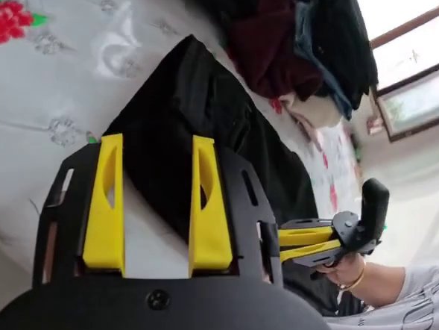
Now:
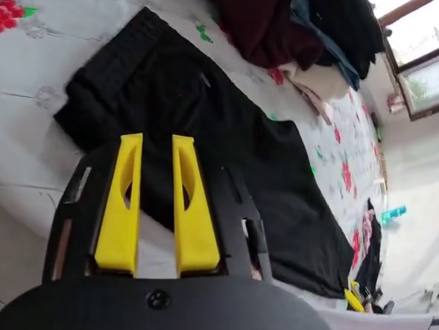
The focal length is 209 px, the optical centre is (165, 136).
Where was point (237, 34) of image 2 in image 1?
[244, 63]
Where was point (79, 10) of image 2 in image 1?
[94, 24]
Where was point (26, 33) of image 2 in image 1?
[35, 46]
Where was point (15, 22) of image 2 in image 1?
[22, 30]
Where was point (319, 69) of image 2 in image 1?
[315, 99]
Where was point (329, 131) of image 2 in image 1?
[319, 157]
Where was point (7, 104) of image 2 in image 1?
[11, 135]
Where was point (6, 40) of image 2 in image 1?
[10, 51]
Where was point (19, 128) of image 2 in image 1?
[27, 165]
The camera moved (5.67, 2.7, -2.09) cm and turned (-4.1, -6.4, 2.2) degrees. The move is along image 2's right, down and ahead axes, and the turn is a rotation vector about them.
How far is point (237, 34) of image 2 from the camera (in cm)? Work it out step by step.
Same point in image 1: (244, 63)
Lens distortion: too large to triangulate
Depth by eye ~ 42.0 cm
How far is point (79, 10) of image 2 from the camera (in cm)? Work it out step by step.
Same point in image 1: (94, 24)
Lens distortion: too large to triangulate
Depth by eye ~ 26.9 cm
